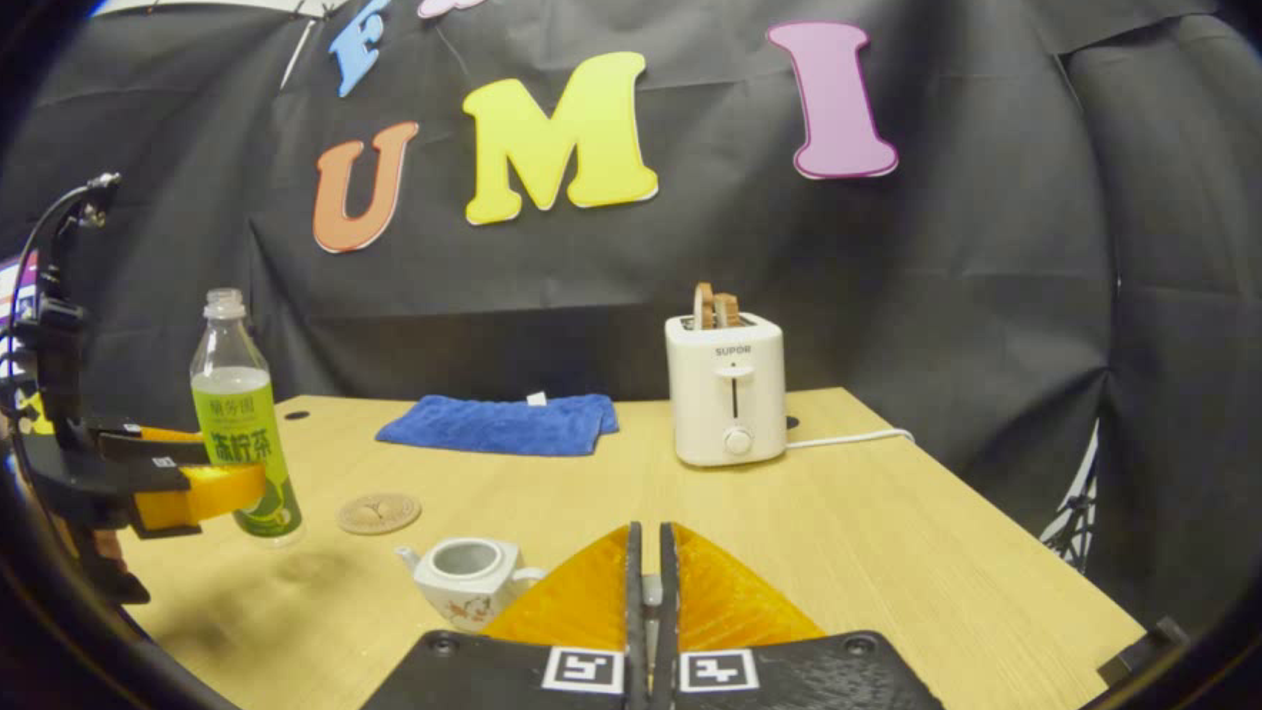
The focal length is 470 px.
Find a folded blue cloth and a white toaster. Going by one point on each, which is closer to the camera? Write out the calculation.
Folded blue cloth: pixel (504, 425), depth ≈ 65.2 cm
White toaster: pixel (725, 407), depth ≈ 48.8 cm
Comparison: 48.8 < 65.2
Answer: white toaster
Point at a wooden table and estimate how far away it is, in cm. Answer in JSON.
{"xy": [882, 543], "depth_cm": 30.8}
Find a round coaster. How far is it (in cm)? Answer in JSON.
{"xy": [379, 512], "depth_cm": 40.0}
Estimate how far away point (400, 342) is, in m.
0.864
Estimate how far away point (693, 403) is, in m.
0.501
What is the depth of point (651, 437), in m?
0.625
